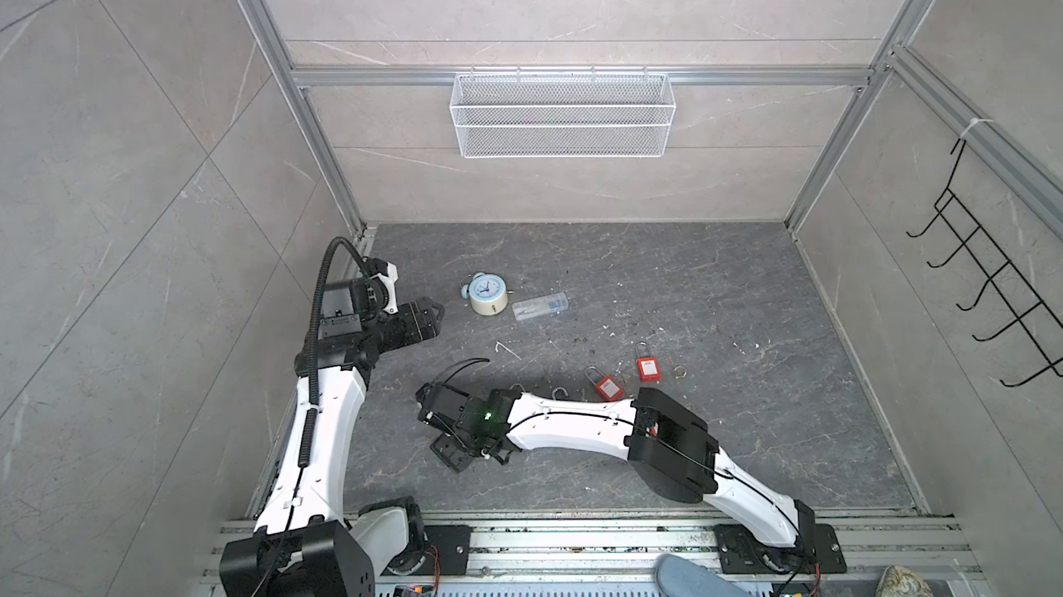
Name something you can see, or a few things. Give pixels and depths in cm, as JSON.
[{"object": "white wire basket", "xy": [485, 126], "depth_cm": 101.2}]
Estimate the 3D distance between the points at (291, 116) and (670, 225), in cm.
93.8
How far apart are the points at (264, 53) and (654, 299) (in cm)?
95.3
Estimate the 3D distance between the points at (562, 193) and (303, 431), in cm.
86.0
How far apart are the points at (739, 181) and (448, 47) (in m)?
0.77
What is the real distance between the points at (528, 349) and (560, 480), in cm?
27.7
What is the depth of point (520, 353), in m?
0.99
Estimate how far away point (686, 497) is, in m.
0.54
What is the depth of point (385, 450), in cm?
86.0
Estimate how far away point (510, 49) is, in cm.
90.7
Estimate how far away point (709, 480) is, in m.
0.56
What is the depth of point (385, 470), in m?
0.83
